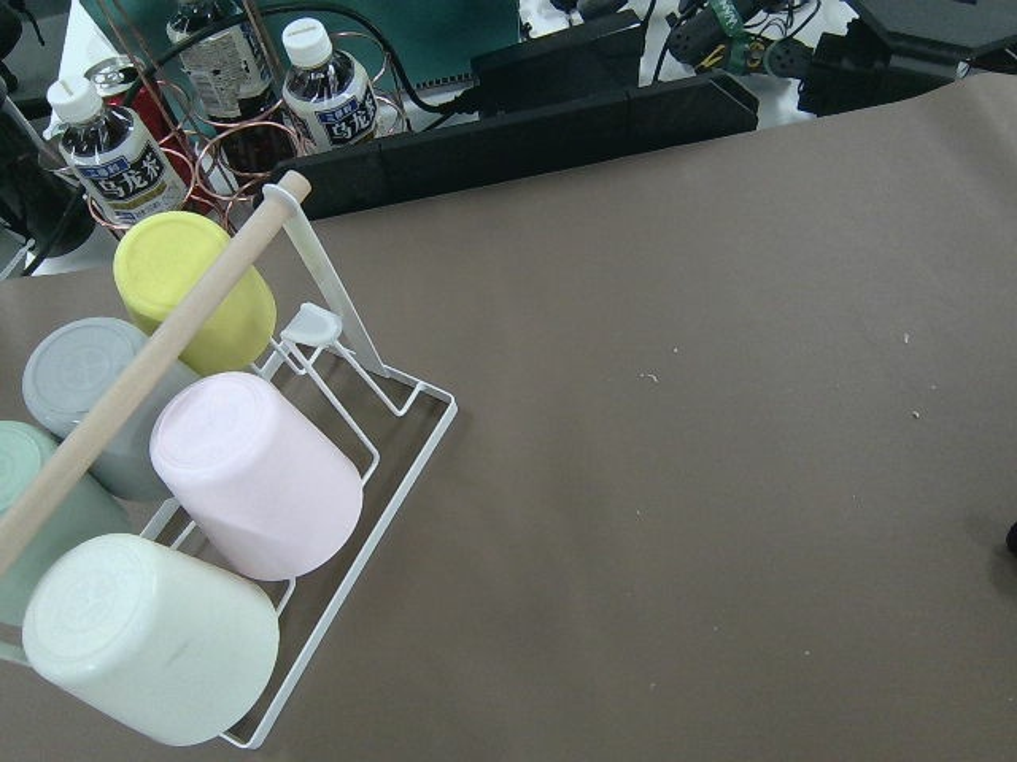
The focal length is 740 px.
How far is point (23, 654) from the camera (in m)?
0.29
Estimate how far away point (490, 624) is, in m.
0.41
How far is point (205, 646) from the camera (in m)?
0.29
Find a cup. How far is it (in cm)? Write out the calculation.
Position in the image: (270, 491)
Edge pixels: (176, 398), (332, 554)
Apparent size = sqrt((332 - 176)**2 + (554 - 398)**2) = 221 px
Real size ~ 10.0 cm
Distance = focal length * real size / apparent size = 740 * 10.0 / 221 = 33.5 cm
